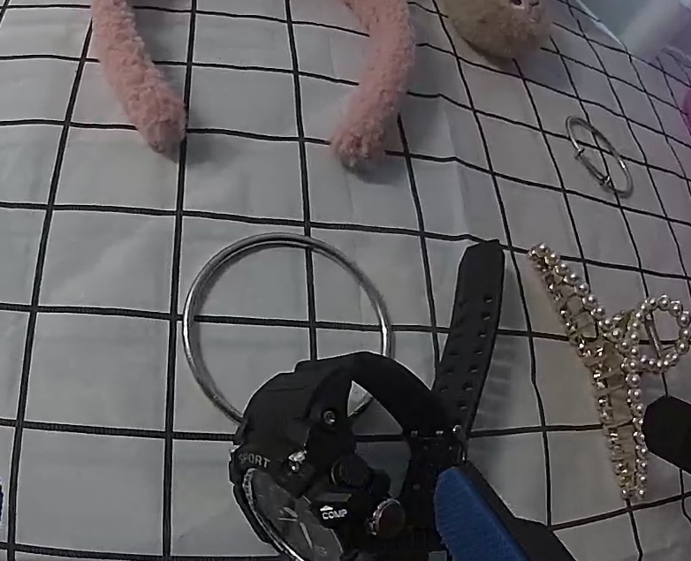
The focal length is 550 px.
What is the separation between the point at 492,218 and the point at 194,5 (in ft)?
0.560

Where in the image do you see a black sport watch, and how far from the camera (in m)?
[338,472], 0.116 m

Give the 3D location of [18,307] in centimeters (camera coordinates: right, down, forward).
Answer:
(-10.4, 0.8, 15.2)

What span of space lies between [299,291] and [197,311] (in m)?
0.036

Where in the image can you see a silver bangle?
[288,326]

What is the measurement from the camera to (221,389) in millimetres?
166

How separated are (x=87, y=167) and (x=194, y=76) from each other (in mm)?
65

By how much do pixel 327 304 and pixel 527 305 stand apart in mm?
89

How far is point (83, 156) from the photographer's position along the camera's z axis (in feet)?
0.596

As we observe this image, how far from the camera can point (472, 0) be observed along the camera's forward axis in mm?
261

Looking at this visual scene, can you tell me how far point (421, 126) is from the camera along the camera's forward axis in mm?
241

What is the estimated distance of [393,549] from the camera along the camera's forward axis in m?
0.122

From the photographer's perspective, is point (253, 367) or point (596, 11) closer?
point (253, 367)

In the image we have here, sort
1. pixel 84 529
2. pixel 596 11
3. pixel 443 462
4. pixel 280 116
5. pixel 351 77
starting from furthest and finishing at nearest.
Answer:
pixel 596 11, pixel 351 77, pixel 280 116, pixel 443 462, pixel 84 529

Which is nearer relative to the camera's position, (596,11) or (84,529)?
(84,529)

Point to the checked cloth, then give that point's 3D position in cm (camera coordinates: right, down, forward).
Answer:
[7, 269], at (-11.1, -0.5, 15.6)

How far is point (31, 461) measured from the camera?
135 mm

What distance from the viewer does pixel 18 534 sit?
124 mm

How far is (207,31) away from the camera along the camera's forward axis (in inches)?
8.98

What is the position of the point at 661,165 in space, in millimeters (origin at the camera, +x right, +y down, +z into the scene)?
(217, -77, 316)
